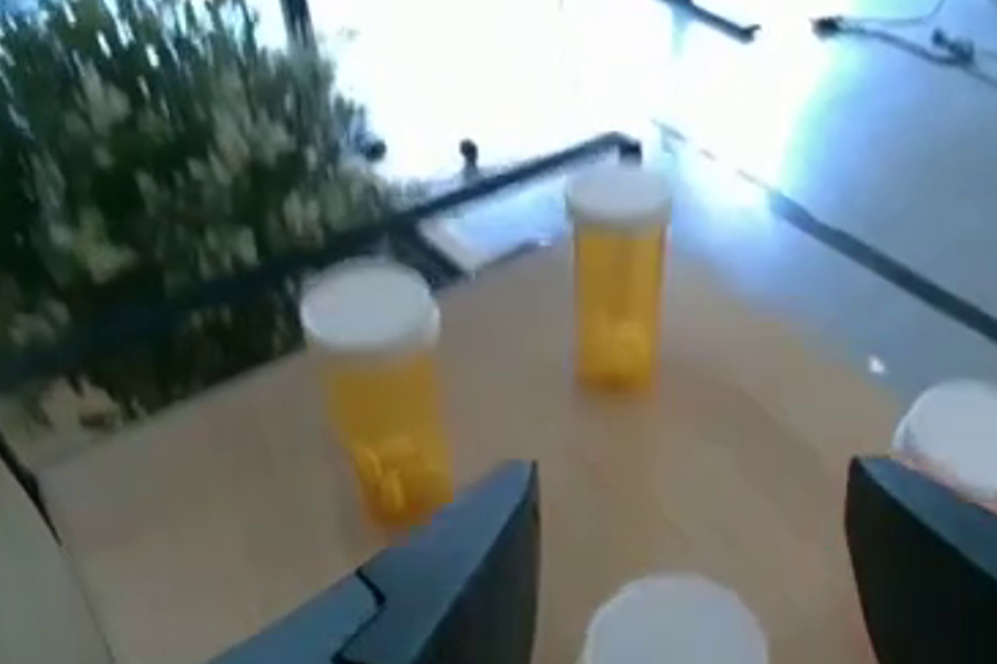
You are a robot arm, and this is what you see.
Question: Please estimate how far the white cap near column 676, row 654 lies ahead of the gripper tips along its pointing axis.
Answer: 0.7 centimetres

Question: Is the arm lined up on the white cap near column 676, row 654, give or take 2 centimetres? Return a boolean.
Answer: False

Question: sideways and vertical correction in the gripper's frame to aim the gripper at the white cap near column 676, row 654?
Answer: 0.3 centimetres to the left; 3.1 centimetres down

